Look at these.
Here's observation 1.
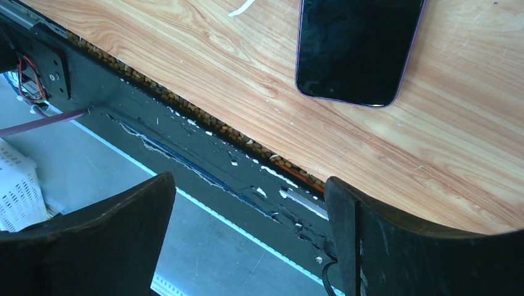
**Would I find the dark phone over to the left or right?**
right

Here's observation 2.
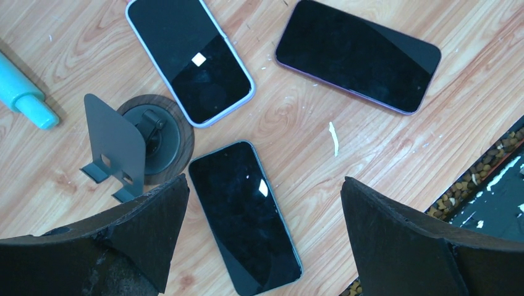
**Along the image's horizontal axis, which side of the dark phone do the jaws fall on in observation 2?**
left

